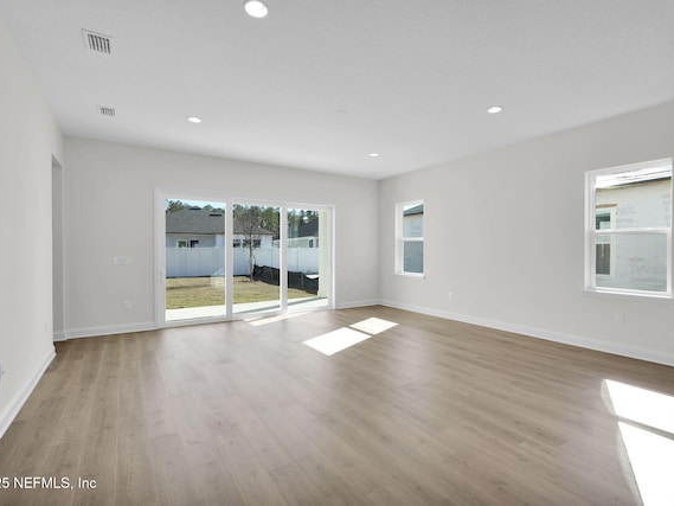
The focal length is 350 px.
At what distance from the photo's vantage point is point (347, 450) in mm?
2132

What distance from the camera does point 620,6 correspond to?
86.1 inches

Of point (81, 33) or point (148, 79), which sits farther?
point (148, 79)

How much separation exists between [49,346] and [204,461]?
10.0 feet

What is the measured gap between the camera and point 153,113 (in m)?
4.00

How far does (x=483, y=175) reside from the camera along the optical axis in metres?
5.54

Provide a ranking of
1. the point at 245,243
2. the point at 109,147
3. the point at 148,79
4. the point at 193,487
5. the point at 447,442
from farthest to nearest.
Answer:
the point at 245,243 → the point at 109,147 → the point at 148,79 → the point at 447,442 → the point at 193,487

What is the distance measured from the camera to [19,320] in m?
2.81

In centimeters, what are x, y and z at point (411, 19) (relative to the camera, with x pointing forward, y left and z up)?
(235, -50, 156)

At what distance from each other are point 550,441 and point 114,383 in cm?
354

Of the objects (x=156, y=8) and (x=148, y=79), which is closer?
(x=156, y=8)

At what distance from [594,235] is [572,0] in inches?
122

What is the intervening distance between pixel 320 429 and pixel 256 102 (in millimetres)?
3131

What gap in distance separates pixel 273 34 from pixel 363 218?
5204 mm

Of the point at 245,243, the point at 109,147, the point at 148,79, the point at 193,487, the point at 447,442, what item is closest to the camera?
the point at 193,487

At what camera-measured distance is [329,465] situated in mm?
1992

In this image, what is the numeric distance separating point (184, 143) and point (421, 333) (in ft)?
14.3

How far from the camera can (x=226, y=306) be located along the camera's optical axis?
5995 millimetres

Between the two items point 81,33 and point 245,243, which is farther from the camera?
point 245,243

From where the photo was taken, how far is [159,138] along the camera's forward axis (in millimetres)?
4875

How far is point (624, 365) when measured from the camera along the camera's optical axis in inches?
143

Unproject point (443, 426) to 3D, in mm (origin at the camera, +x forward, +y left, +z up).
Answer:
(2416, -735, -1191)

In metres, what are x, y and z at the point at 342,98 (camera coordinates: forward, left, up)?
(3.59, -0.06, 1.56)
